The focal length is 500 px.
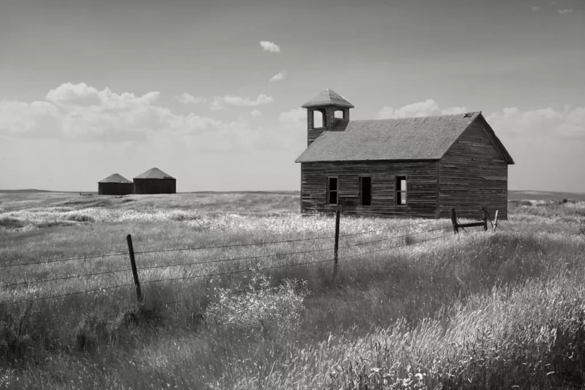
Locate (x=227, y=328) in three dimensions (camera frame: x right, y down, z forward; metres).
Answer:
(-0.94, 1.93, 7.24)

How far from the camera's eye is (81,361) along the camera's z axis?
6.89 m

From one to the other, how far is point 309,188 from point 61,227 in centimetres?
1418

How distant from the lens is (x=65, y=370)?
619cm

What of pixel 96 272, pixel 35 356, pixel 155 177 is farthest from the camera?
pixel 155 177

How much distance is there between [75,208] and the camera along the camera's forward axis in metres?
46.4

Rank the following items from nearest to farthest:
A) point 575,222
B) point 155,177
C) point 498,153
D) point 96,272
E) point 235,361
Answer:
point 235,361 < point 96,272 < point 575,222 < point 498,153 < point 155,177

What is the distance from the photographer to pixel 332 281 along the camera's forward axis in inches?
398

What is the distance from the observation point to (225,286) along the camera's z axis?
31.9 ft

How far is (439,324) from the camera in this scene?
6.46m

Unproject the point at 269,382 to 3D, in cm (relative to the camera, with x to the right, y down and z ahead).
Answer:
(-21, 169, 449)

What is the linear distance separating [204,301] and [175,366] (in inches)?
131

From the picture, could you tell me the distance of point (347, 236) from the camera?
16922 millimetres

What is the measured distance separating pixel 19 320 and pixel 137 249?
8.41m

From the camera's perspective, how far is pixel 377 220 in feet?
83.8

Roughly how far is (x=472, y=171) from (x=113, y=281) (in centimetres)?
2346

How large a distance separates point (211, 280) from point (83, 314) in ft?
8.37

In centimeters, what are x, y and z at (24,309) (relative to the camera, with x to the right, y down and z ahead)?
(-431, 185, 804)

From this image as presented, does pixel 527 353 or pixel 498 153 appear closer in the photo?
pixel 527 353

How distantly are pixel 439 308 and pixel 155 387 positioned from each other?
4.08 meters

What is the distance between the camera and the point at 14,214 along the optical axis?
33500 mm

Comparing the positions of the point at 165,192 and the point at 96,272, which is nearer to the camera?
the point at 96,272

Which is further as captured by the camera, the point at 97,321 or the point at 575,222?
the point at 575,222
